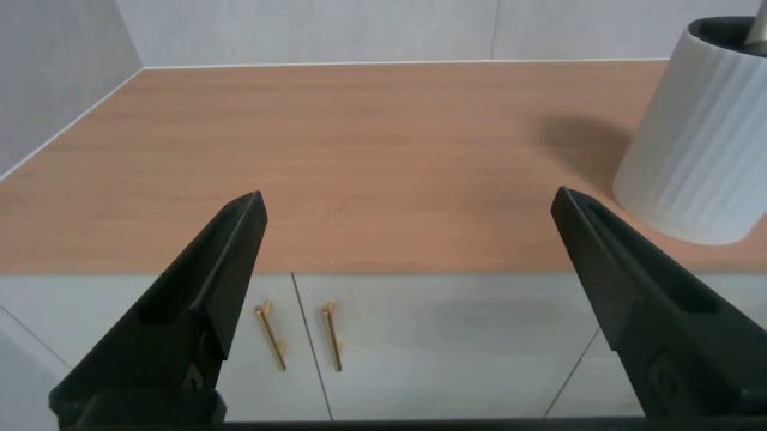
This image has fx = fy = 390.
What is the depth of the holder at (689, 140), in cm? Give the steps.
Physical size ≈ 22.7 cm
Endpoints: (689, 24), (689, 242)
Size in pixels = 242 − 24 = 218 px
Distance from the camera = focal length × physical size ÷ size in pixels = 390 × 22.7 ÷ 218 = 40.6 cm
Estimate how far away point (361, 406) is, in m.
0.747
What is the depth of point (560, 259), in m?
0.415
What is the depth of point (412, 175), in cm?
53.5
